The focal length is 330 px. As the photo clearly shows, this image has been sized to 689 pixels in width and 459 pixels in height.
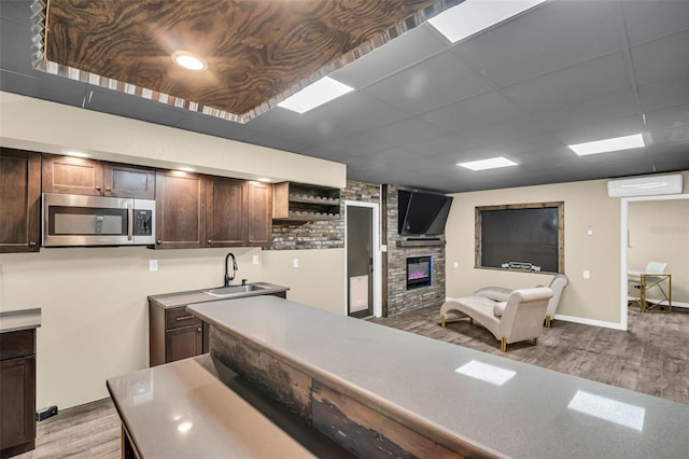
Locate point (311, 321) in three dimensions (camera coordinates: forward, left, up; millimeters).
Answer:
(1830, 183, -513)

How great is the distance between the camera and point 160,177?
3209mm

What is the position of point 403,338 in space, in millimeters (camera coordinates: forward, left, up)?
(1558, -278, -518)

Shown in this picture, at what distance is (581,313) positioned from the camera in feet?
19.0

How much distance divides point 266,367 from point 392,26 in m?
1.56

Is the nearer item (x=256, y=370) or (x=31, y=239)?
(x=256, y=370)

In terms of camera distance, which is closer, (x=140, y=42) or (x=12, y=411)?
(x=140, y=42)

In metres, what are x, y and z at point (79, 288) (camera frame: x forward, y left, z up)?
(2.91, 2.35, -0.52)

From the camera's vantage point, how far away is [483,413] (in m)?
0.92

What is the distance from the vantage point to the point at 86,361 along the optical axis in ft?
9.62

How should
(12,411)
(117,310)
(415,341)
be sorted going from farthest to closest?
(117,310) > (12,411) > (415,341)

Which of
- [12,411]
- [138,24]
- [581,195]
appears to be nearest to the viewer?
[138,24]

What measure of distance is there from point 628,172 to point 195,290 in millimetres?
6389

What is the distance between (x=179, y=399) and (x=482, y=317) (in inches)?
173

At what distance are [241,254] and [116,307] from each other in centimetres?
136

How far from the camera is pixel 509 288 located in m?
6.62

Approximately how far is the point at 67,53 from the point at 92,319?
278 centimetres

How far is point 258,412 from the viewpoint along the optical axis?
4.81 ft

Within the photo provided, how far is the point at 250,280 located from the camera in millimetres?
4109

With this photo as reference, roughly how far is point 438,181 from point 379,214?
48.9 inches

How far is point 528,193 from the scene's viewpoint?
6473mm

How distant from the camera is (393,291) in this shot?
6.36 metres
